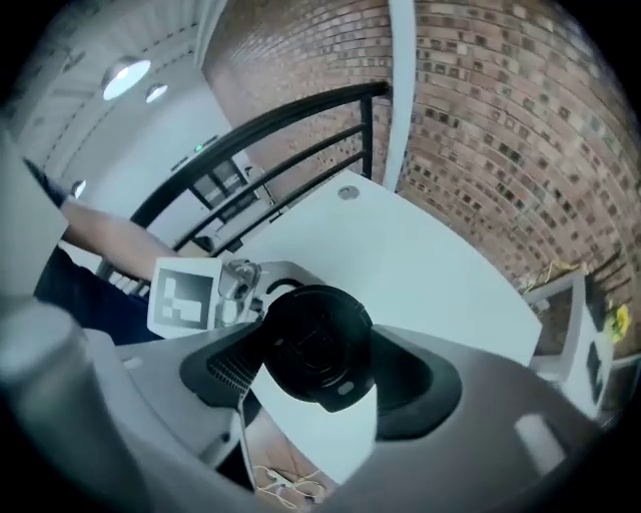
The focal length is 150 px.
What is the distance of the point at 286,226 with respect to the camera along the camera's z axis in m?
0.415

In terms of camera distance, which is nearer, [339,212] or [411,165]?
[339,212]

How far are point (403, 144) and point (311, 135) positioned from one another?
3.392ft

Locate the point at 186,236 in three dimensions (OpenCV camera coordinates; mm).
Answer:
(-565, -58, 510)

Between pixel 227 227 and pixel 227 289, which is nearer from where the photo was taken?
pixel 227 289

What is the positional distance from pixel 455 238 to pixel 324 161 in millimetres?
1446

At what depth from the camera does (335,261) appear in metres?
0.343

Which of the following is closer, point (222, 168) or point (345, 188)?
point (345, 188)

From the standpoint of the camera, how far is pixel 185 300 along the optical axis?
10.7 cm

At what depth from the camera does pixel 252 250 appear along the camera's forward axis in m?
0.401

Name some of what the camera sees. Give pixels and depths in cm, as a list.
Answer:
- lid [314,341]: 9.5 cm

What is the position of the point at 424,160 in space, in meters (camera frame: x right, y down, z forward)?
(0.606, -0.528, 0.703)

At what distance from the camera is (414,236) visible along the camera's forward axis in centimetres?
32.9

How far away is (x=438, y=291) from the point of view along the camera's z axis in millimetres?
266

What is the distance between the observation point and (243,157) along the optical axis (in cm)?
254.7

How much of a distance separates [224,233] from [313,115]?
8.228 ft

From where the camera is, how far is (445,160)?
1.984 ft

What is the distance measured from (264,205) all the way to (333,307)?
3033mm
